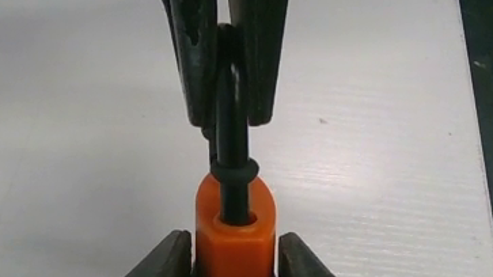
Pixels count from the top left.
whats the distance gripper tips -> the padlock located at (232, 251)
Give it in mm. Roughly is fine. 32 mm
